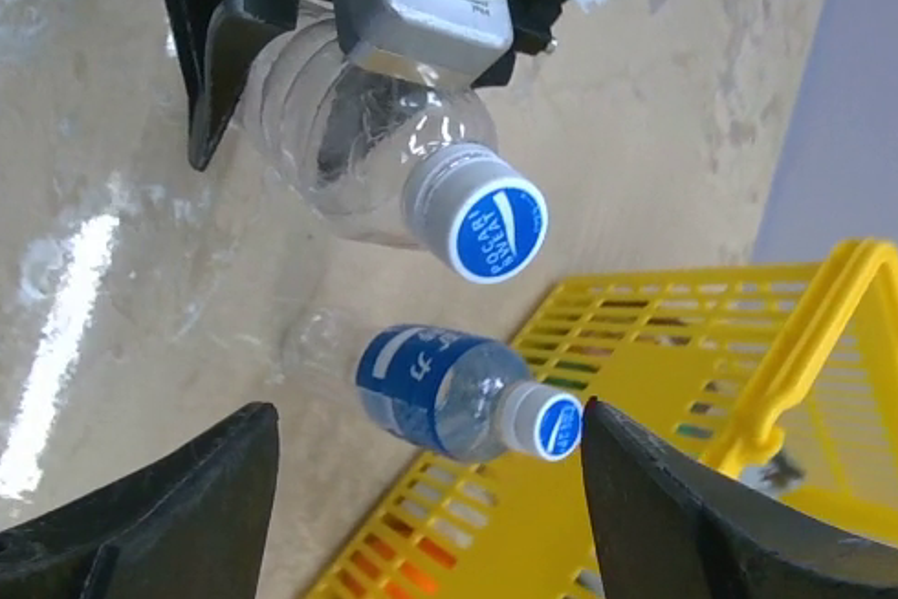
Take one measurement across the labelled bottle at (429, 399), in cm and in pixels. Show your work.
Physical size ≈ 5.7 cm
Edge pixels: (418, 445), (447, 329)
Apparent size = √((447 − 418)² + (445 − 329)²) = 120 px
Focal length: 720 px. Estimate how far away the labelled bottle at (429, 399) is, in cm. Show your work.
Depth = focal length × physical size ÷ apparent size = 720 × 5.7 ÷ 120 = 34.2 cm
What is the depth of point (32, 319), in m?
0.367
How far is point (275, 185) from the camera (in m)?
0.433
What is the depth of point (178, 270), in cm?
40.7
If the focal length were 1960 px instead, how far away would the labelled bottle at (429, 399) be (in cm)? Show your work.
Depth = focal length × physical size ÷ apparent size = 1960 × 5.7 ÷ 120 = 93.1 cm
